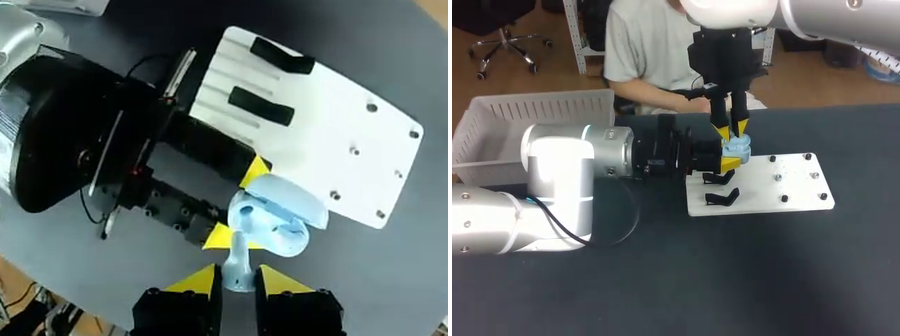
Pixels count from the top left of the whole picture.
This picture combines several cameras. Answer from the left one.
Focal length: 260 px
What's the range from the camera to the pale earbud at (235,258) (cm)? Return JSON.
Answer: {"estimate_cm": 10.3}
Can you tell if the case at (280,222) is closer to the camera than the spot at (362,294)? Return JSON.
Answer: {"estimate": true}
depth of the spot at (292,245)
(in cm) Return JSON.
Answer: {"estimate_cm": 13.4}
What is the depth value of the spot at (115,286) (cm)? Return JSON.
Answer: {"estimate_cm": 34.2}
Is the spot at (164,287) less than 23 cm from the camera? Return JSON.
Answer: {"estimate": false}
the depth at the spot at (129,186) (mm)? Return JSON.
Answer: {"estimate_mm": 148}
